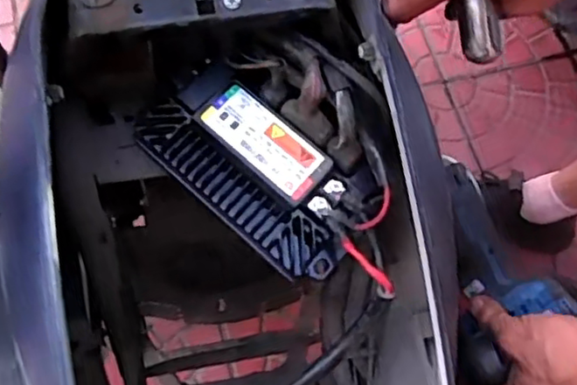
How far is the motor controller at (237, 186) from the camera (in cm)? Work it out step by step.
Edge pixels: (153, 106), (335, 270)
Physical size ≈ 16.7 cm
Size in pixels = sqrt((335 - 153)^2 + (270 - 106)^2) = 245 px
Focal length ≈ 640 px
Distance from the camera = focal length * physical size / size in pixels = 640 * 16.7 / 245 = 43.6 cm
